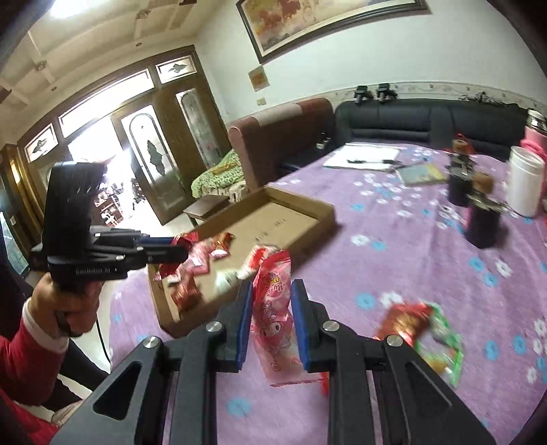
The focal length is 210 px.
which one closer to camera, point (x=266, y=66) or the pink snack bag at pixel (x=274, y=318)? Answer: pink snack bag at pixel (x=274, y=318)
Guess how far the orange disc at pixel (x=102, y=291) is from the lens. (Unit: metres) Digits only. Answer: No orange disc in this image
